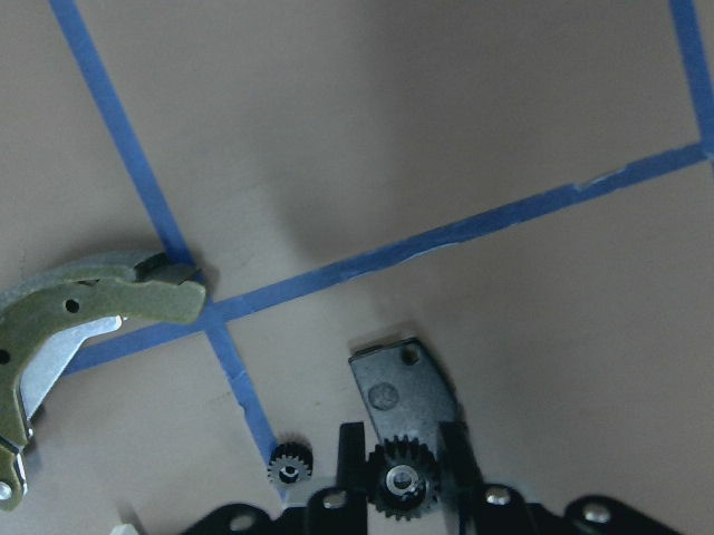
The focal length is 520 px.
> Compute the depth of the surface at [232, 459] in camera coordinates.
About 25.5 centimeters
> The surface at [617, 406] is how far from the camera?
About 25.0 centimeters
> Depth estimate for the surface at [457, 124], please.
About 22.0 centimeters
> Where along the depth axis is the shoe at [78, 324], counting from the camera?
About 22.2 centimeters
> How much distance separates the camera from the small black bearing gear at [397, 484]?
About 15.1 centimeters
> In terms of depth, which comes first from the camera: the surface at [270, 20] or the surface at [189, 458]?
The surface at [270, 20]
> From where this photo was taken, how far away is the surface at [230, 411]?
About 24.9 centimeters
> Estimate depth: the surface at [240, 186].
About 22.6 centimeters
